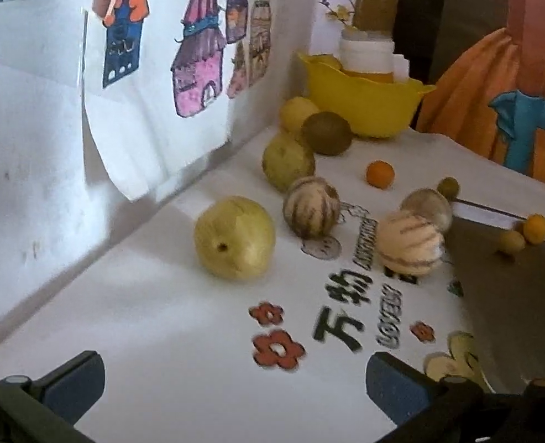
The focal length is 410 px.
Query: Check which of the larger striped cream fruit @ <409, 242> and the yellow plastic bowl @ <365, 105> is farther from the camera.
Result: yellow plastic bowl
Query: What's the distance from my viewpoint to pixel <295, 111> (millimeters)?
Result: 537
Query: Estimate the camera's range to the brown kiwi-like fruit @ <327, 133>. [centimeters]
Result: 49.8
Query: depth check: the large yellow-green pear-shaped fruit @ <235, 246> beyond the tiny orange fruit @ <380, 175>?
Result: no
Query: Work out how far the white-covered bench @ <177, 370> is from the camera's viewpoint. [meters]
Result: 0.199
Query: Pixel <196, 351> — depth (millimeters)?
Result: 212
